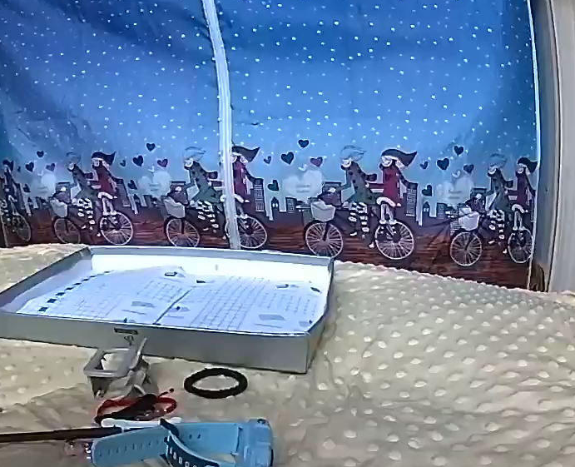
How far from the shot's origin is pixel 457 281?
643mm

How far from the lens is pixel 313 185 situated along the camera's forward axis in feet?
4.040

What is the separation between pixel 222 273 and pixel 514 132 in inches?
35.25

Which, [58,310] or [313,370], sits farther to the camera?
[58,310]

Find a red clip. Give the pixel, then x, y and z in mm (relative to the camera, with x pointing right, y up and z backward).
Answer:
(135, 406), at (-114, -130, -359)

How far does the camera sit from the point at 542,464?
0.274m

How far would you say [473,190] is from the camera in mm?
1205

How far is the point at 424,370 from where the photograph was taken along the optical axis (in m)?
0.424

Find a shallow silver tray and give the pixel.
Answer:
(144,343)

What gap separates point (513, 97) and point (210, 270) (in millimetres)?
922

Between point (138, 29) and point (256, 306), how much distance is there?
0.974m

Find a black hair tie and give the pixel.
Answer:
(215, 381)

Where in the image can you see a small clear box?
(114, 370)

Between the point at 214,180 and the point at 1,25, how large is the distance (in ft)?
2.752

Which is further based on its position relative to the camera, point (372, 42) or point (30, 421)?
point (372, 42)

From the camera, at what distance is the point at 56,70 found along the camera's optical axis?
1299 millimetres

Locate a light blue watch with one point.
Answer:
(186, 454)

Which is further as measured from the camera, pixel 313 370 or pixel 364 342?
pixel 364 342

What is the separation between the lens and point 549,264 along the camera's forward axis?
1277 millimetres

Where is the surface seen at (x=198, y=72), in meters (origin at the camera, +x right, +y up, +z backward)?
(-0.199, 0.410, -1.239)

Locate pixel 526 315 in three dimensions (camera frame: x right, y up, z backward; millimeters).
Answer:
(251, -66, -487)

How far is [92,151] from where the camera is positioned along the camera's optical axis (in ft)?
4.317
